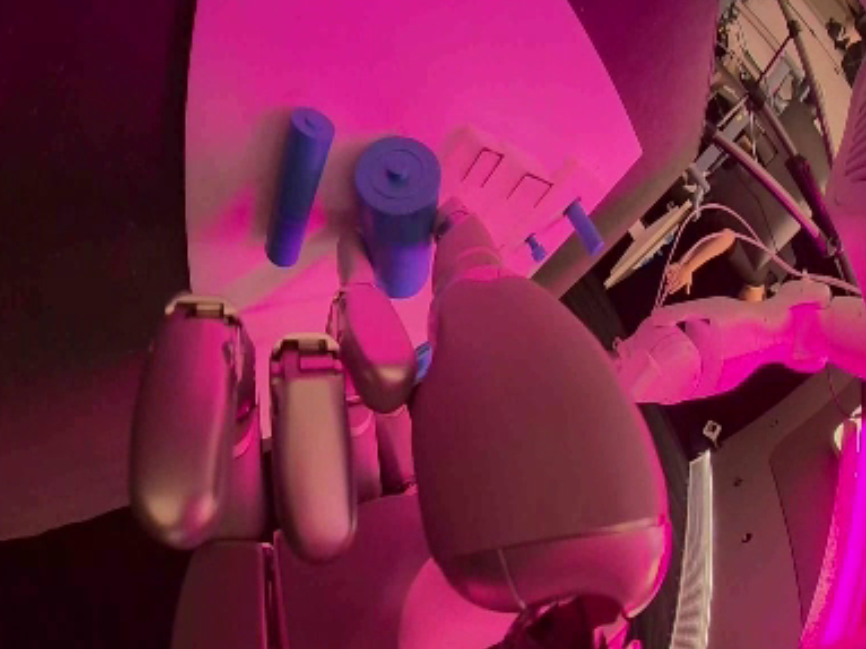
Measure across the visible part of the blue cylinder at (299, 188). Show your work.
Physical size: about 4.8 cm
Edges: (284, 266), (314, 111)
Size in the image = sqrt((314 - 284)^2 + (266 - 111)^2) = 158 px
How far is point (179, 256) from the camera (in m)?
0.094
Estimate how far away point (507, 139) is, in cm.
15.1
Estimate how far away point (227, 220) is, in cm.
9.5
